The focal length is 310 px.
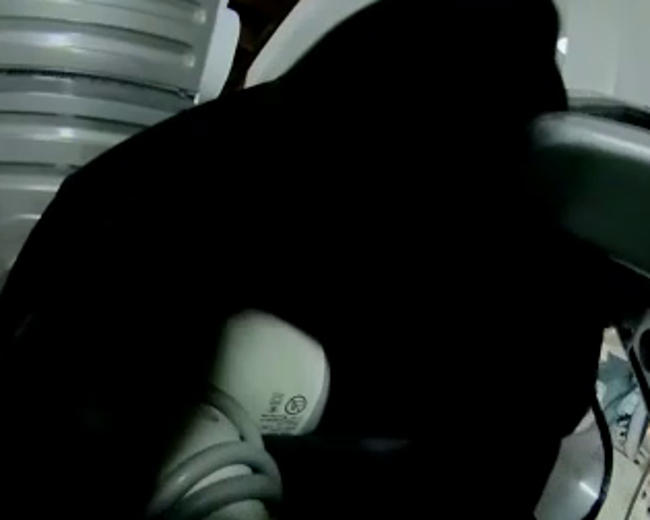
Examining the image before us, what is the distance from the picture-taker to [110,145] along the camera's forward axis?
1.693 feet

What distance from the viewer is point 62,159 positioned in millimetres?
463

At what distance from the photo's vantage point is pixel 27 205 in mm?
432

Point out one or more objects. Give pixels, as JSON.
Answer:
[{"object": "hair dryer", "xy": [238, 450]}, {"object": "bag", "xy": [393, 143]}]

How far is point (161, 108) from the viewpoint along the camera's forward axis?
1.845 feet
